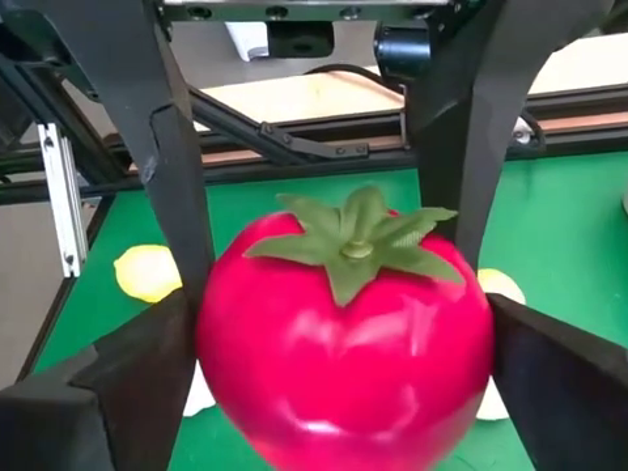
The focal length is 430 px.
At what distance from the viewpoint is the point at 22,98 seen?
39.3cm

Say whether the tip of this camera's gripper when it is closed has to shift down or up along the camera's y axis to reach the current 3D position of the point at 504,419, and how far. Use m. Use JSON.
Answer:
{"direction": "down", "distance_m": 0.097}

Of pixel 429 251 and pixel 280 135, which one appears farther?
pixel 280 135

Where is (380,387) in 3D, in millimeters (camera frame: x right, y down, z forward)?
(12, 29, 80)

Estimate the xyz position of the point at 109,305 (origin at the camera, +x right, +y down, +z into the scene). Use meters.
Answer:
(-0.183, 0.063, 0.375)

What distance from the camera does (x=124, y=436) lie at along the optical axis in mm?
67

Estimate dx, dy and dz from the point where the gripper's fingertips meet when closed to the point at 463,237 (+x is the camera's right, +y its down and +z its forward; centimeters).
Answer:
(2.9, -1.9, 0.0)

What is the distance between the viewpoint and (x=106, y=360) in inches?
2.65

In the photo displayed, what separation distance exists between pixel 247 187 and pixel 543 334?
36.7cm

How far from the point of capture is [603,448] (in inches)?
2.76

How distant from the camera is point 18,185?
0.501 metres

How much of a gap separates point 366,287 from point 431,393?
0.078 feet

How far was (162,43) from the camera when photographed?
0.093 m

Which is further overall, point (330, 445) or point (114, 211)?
point (114, 211)

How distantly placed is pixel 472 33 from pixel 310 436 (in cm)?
9.4

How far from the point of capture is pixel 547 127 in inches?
15.14

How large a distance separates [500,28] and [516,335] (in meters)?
0.067

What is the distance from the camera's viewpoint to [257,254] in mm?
92

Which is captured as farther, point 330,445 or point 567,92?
point 567,92

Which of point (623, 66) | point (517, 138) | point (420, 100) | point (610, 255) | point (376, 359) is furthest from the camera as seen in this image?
point (623, 66)

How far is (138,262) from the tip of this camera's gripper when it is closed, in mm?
277

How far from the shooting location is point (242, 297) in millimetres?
88

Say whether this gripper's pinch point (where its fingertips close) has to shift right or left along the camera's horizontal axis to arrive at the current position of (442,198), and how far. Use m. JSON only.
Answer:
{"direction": "right", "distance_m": 0.024}

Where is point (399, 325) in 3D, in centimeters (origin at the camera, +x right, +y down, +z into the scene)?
(1.6, 1.7, 8.2)

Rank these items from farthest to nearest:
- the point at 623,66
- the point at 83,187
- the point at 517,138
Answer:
the point at 83,187 > the point at 623,66 > the point at 517,138

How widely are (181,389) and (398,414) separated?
45 millimetres
